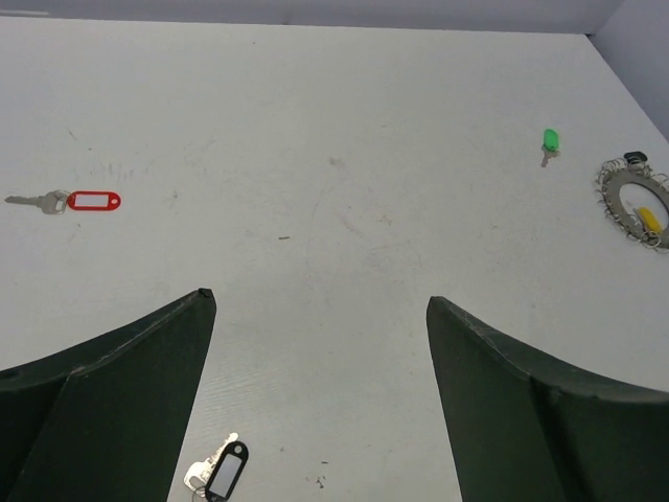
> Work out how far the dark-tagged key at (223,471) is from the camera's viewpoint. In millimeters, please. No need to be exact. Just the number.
334
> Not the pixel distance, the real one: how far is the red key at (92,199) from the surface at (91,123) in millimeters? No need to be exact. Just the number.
102
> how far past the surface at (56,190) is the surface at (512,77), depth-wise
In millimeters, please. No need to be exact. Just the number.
274
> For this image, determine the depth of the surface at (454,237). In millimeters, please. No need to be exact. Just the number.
502
